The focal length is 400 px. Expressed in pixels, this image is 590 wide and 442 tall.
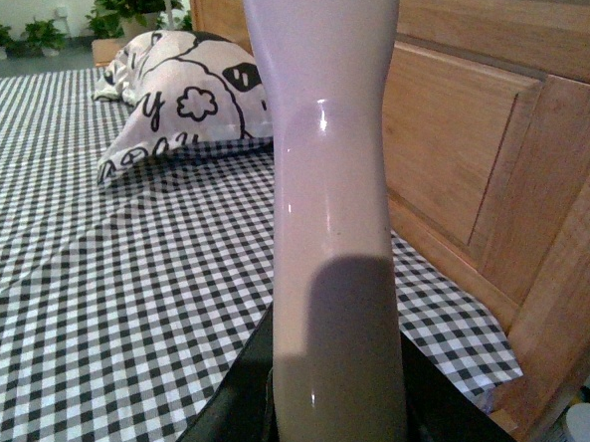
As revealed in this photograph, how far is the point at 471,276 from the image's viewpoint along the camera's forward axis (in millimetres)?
499

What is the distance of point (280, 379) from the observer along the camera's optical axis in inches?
2.73

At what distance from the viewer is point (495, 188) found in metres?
0.441

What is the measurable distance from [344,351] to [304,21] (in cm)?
7.1

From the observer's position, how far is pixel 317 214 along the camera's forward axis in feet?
0.244

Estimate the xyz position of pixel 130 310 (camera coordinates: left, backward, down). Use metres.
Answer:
(0.186, -0.444, 0.101)

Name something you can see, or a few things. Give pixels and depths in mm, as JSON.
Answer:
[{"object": "pale handle", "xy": [332, 177], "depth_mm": 76}]

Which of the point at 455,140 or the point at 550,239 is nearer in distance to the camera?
the point at 550,239

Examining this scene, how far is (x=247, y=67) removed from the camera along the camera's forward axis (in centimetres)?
74.0

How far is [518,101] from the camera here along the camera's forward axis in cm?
39.7

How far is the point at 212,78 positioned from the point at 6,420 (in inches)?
22.58

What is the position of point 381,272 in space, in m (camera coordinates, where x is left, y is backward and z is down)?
(-0.016, -0.073, 0.009)

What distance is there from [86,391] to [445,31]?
1.762 feet

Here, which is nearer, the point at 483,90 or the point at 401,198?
the point at 483,90

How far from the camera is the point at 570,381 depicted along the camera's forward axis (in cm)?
41.9

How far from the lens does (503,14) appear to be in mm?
393

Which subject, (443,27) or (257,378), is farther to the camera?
(443,27)

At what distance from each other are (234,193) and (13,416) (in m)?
0.414
